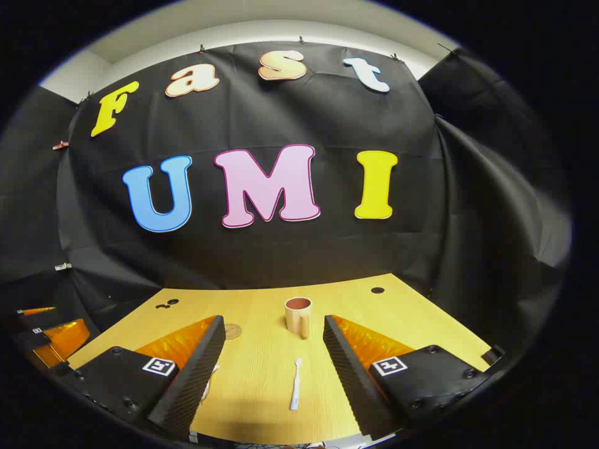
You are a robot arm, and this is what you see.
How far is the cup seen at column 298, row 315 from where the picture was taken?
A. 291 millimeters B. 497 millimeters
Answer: B
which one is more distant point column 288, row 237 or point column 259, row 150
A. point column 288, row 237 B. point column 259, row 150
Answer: A
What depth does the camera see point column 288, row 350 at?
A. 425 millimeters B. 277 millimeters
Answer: A
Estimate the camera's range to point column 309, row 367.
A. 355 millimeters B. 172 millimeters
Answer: A
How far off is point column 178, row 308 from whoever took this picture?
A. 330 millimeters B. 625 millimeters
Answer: B
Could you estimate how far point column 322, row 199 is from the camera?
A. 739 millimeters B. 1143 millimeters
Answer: A
